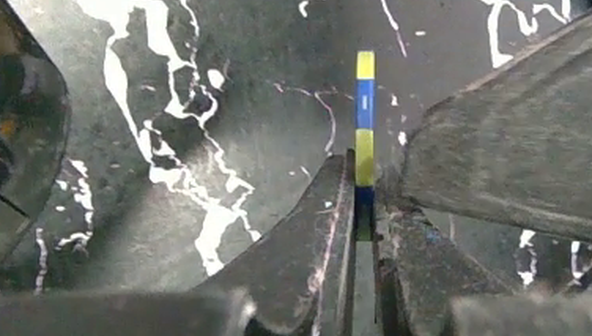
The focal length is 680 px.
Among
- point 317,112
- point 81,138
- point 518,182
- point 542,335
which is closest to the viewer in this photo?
point 542,335

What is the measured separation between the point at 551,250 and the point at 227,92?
0.174 m

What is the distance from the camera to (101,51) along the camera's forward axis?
166 mm

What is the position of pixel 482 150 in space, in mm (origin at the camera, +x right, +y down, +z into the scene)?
(28, -3, 101)

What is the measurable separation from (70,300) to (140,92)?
14.1 centimetres

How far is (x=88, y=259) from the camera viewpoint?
0.171 meters

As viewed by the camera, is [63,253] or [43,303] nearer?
[43,303]

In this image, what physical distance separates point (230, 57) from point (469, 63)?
101mm

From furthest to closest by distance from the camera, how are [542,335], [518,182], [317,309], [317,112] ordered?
[317,112] > [518,182] > [317,309] > [542,335]

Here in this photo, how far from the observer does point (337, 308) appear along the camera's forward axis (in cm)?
8.3

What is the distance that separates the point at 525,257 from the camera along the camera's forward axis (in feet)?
0.911

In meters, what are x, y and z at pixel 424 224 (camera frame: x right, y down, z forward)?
(0.020, 0.009, 0.104)

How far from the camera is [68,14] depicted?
16.0 centimetres

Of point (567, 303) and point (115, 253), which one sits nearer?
point (567, 303)

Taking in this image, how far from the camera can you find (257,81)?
0.191 meters

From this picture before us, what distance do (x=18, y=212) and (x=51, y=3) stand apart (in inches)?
1.88

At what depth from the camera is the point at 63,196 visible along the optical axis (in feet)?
0.542

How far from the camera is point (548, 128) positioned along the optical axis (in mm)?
98

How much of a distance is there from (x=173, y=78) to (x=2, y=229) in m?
0.056

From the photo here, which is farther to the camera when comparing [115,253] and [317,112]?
[317,112]

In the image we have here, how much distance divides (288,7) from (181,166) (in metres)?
0.054

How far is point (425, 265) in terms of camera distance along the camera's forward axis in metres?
0.088

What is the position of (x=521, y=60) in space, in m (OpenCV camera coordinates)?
(0.034, -0.016, 0.098)
